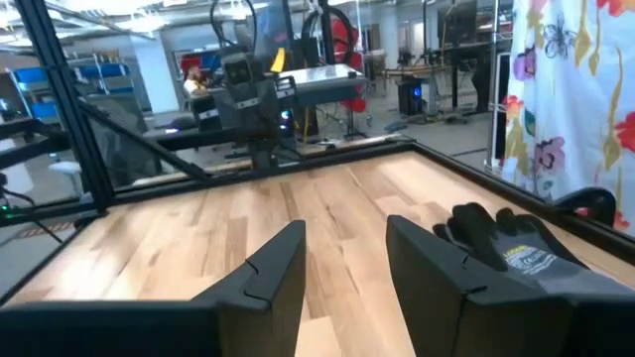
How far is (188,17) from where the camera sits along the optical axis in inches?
147.84

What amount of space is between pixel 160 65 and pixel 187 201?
384.0cm

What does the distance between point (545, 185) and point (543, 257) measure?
1.23 metres

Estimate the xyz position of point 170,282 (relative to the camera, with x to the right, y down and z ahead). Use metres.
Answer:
(-0.188, 0.134, 0.418)

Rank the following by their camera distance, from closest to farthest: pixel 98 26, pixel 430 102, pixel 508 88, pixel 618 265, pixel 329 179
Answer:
pixel 618 265
pixel 329 179
pixel 508 88
pixel 98 26
pixel 430 102

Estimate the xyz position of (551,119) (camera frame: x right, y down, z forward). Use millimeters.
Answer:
(917, -231, 1245)

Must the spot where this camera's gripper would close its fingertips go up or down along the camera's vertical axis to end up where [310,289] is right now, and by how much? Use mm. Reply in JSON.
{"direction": "down", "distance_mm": 107}

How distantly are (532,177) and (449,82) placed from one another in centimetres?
345.8

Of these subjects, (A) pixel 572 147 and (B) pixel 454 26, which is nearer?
(A) pixel 572 147

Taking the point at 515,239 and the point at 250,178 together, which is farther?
the point at 250,178

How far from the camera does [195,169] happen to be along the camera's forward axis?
730 millimetres

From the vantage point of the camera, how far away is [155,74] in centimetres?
389.8

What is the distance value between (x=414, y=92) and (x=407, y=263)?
4.88 meters

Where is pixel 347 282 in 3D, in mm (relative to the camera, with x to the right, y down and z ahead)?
(37, 119, 372)

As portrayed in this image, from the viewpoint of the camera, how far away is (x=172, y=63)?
3868 mm

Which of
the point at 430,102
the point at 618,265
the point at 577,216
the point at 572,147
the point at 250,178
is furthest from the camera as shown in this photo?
the point at 430,102

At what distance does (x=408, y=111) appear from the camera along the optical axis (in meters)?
4.69

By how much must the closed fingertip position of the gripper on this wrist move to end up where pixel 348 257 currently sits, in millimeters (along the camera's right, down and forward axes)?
(32, 82, 306)

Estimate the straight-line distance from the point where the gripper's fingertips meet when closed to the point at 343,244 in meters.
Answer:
0.35

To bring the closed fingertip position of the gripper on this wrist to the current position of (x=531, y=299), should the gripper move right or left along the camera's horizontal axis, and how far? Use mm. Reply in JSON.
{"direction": "right", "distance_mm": 19}

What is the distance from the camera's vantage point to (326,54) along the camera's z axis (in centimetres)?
153.6

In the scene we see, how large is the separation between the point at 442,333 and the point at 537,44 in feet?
5.18

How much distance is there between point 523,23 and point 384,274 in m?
1.48

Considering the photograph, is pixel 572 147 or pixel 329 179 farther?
pixel 572 147

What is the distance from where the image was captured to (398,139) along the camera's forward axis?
33.40 inches

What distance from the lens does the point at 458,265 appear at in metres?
0.07

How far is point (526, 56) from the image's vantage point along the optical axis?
136.7 centimetres
